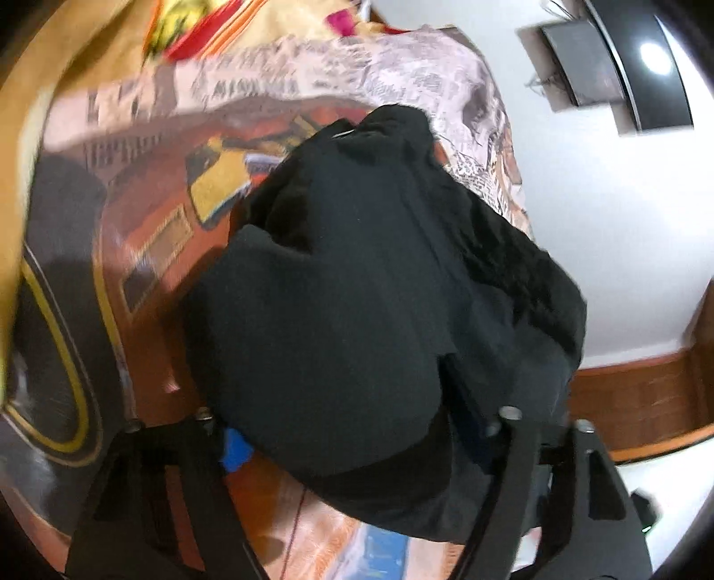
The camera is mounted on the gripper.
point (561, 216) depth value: 43 inches
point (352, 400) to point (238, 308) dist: 2 inches
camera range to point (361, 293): 4 inches
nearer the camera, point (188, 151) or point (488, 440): point (488, 440)
